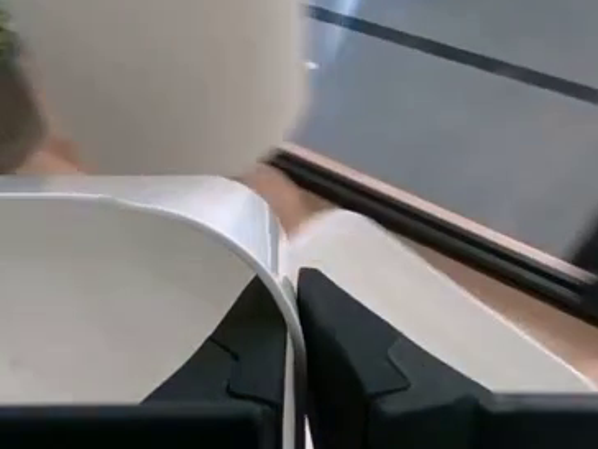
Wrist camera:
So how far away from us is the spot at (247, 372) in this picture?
Roughly 6.5 cm.

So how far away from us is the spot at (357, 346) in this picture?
Roughly 7.4 cm.

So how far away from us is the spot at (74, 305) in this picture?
Roughly 15.4 cm.

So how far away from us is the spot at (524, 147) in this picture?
Roughly 185.9 cm.

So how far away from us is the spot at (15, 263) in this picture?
Roughly 15.3 cm.

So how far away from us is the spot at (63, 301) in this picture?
Roughly 15.4 cm.

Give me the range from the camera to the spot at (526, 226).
Roughly 169.1 cm.

